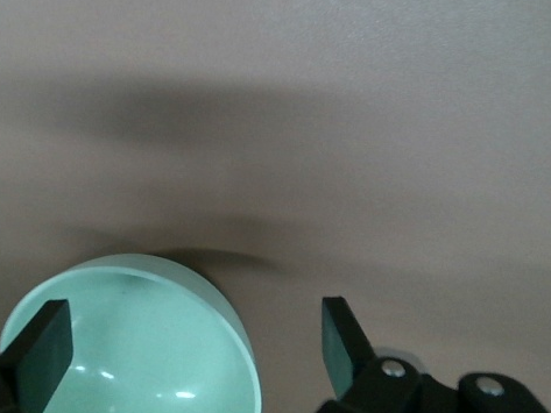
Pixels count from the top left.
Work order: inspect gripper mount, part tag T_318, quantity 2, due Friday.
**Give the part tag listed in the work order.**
T_318

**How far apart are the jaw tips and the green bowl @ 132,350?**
The Euclidean distance from the gripper fingertips to the green bowl @ 132,350 is 0.131 m.

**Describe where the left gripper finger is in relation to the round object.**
The left gripper finger is over the inside of the bowl, across its rim.

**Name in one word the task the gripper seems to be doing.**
Grasping

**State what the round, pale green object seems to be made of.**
It seems to be made of smooth, glossy plastic or glazed ceramic.

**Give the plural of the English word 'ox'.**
Oxen

